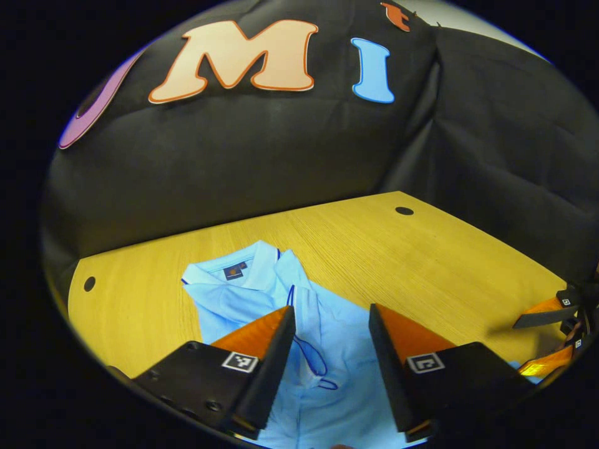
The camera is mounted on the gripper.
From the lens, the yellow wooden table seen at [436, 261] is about 27 centimeters away.
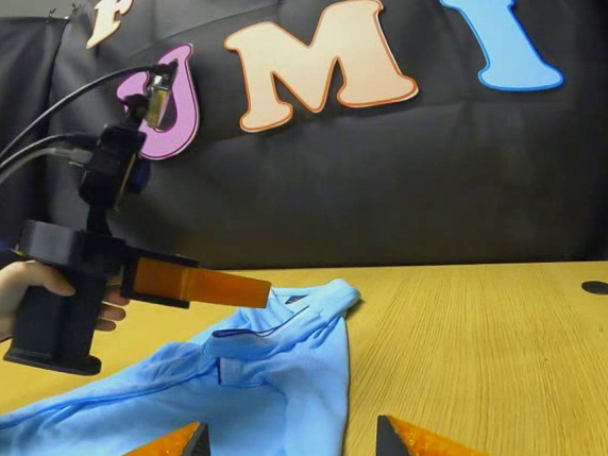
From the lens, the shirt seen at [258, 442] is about 20 centimeters away.
